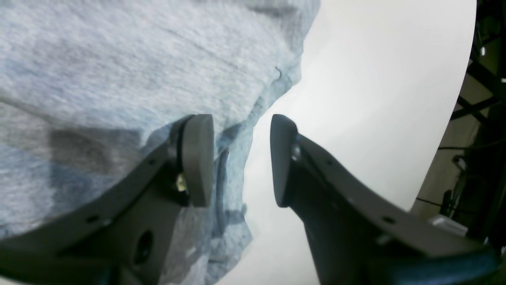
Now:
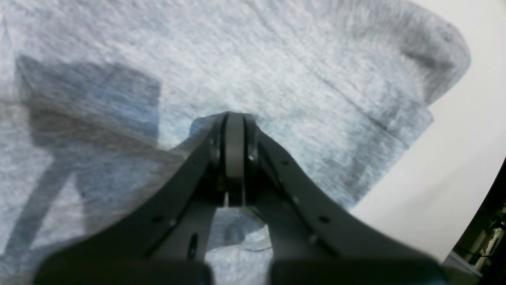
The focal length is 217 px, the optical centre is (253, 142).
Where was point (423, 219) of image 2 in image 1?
[391, 150]
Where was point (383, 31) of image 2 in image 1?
out of view
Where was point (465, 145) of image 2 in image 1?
[410, 78]
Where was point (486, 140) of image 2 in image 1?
[429, 75]
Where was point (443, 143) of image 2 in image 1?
[388, 73]
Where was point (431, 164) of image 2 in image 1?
[382, 93]
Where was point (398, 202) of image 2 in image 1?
[360, 128]
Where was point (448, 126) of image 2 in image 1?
[388, 57]
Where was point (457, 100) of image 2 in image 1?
[389, 34]
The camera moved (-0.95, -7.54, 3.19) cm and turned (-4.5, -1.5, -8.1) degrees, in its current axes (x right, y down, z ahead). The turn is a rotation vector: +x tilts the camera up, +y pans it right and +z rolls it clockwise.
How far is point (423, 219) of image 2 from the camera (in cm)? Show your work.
Same point in image 1: (391, 150)
Lens distortion: small
With the camera's turn undone = (391, 150) rotated by (4.5, 1.5, 8.1) degrees = (397, 153)
Disparity in y = 153 - 219 = -66 px
Pixels from centre = 153 - 142 = 11 px
Depth = (focal length * move down - pixels from centre * move ahead) / disparity = (217 * (-7.54) - 11 * 3.19) / (-66) = (-1636.18 - 35.09) / (-66) = -1671.27 / (-66) = 25.3 cm
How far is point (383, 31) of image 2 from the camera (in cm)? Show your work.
Same point in image 1: out of view, so can't triangulate
Depth ~ 12.8 cm
